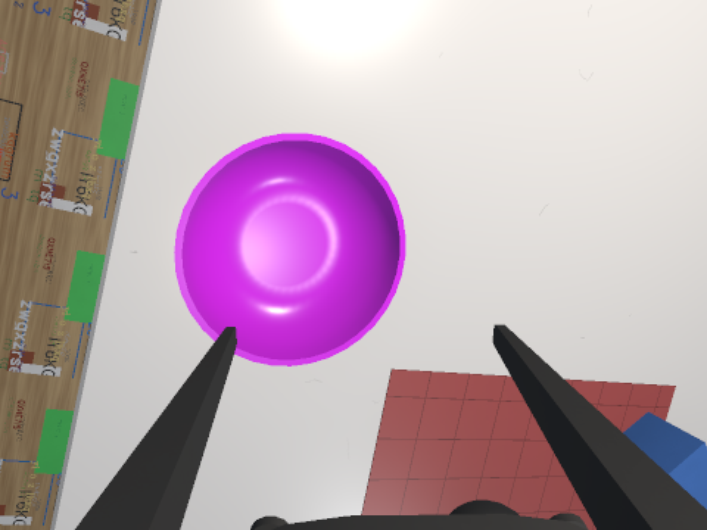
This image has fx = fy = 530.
Give me the depth of the spot at pixel x=606, y=145. In centimeters, please. About 31.0 cm.
Give me the depth of the bowl located at x=290, y=248. In centimeters, please. About 25.5 cm.
Give me the depth of the spot at pixel x=86, y=139. In centimeters, please. About 75.9 cm.
Give me the depth of the spot at pixel x=25, y=296. In centimeters, please. About 77.4 cm.
